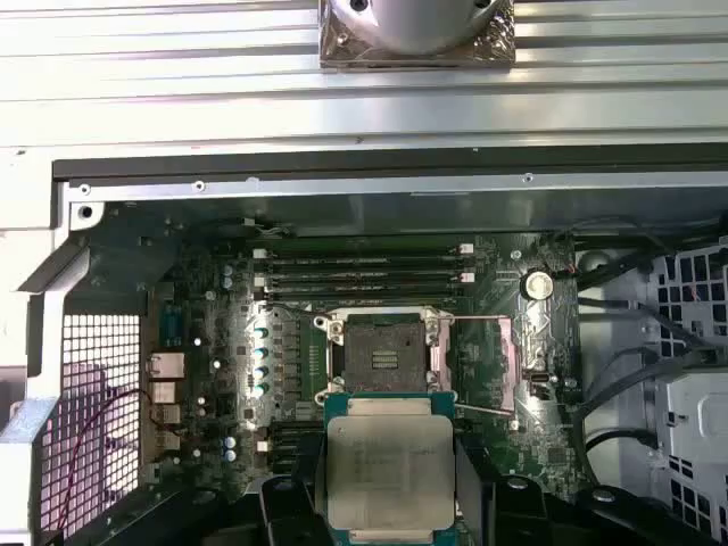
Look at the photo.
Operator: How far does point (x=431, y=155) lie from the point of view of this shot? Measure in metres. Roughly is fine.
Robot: 0.19 m
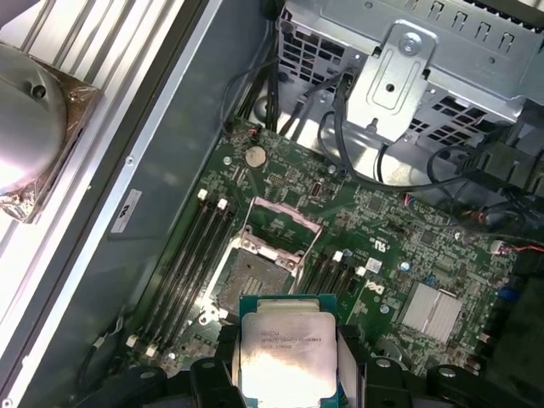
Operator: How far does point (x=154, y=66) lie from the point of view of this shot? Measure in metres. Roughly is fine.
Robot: 0.18 m
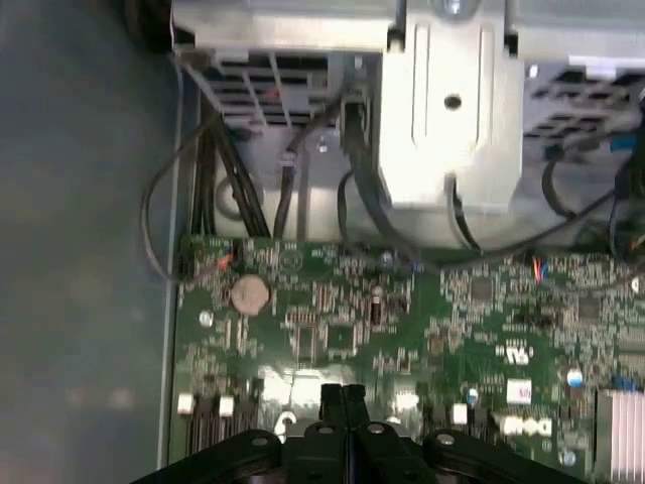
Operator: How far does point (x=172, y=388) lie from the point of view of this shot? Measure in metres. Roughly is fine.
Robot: 0.21 m
